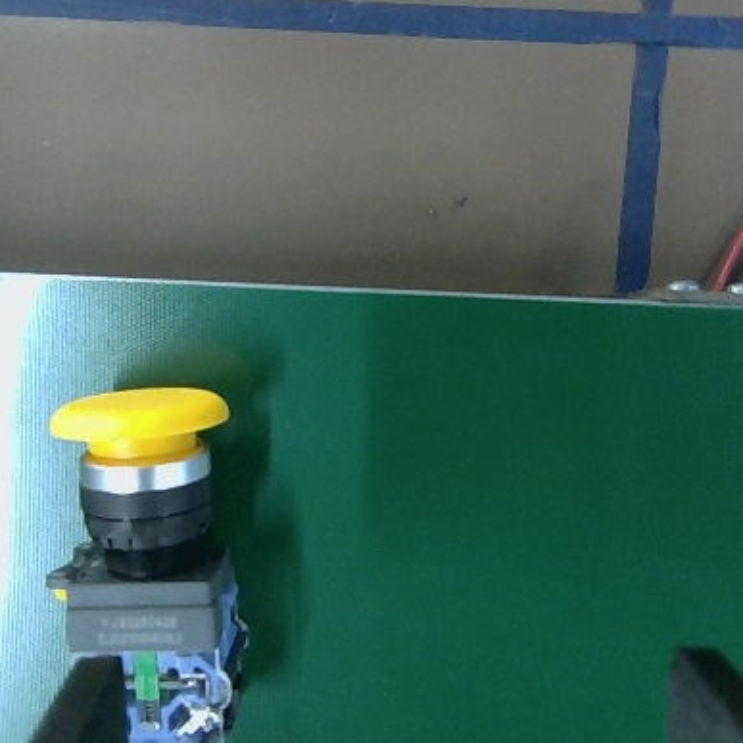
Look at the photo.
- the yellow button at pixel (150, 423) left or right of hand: Left.
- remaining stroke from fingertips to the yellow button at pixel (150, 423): 42 millimeters.
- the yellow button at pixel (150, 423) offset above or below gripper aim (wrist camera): 39 millimeters up.
